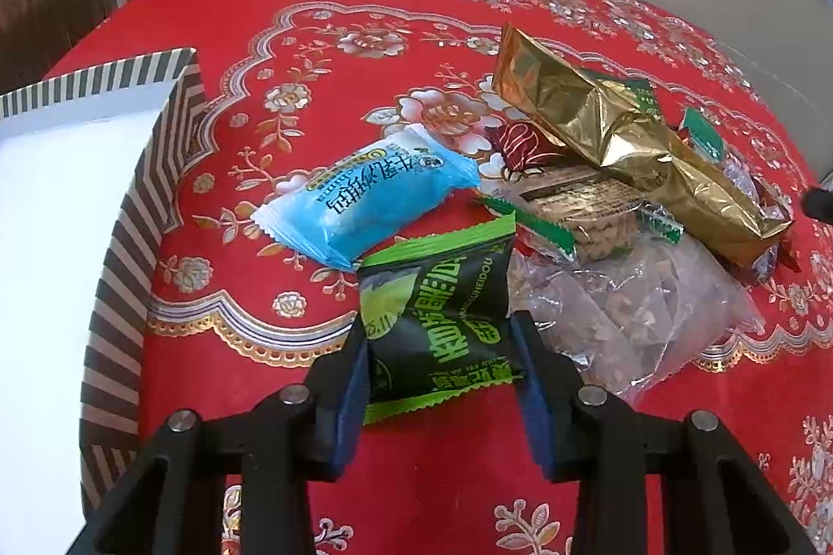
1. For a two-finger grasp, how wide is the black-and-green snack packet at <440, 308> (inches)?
1.6 in.
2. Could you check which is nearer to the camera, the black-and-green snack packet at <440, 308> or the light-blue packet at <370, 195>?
The black-and-green snack packet.
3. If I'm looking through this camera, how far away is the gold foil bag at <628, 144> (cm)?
15.7 cm.
